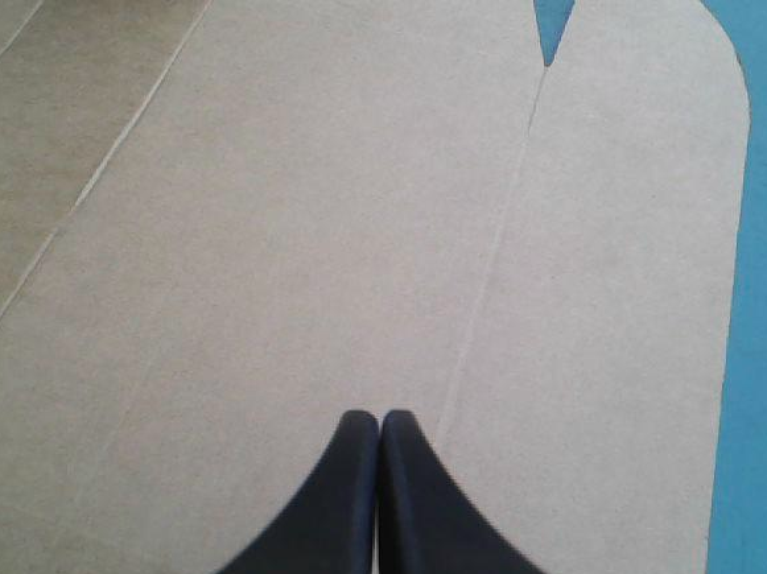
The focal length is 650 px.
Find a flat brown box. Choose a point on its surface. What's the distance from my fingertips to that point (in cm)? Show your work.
Where the fingertips would meet: pixel (377, 457), depth: about 12.2 cm
Flat brown box: pixel (255, 238), depth: about 29.2 cm
Forward = object depth - fingertip depth = 29.2 - 12.2 = 17.0 cm
Right of the fingertips: about -5.3 cm
Down from the fingertips: about -5.4 cm
Distance = sqrt(forward^2 + right^2 + down^2) = sqrt(17.0^2 + (-5.3)^2 + (-5.4)^2) = 18.6 cm
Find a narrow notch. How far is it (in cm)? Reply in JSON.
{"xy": [553, 29], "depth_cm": 35.1}
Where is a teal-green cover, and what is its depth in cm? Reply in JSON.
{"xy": [758, 397], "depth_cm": 25.7}
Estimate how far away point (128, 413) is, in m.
0.256
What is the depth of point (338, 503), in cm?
8.6
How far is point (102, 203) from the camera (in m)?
0.301
